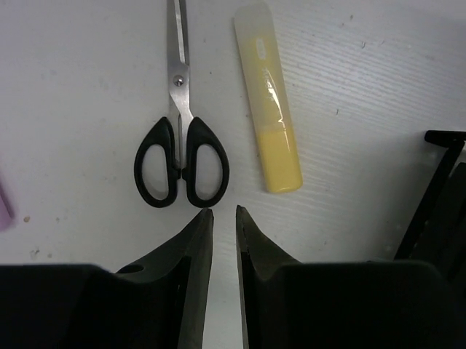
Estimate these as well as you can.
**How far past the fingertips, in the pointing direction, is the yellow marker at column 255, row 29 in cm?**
Approx. 10.6 cm.

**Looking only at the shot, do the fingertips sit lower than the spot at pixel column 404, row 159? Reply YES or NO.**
YES.

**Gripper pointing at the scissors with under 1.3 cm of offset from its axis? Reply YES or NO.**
NO

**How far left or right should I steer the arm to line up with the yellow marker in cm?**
Roughly 1.9 cm to the right for the yellow marker.

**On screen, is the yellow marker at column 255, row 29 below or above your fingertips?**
In the image, the yellow marker at column 255, row 29 is above the fingertips.

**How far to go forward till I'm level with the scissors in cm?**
6.7 cm from the fingertips.

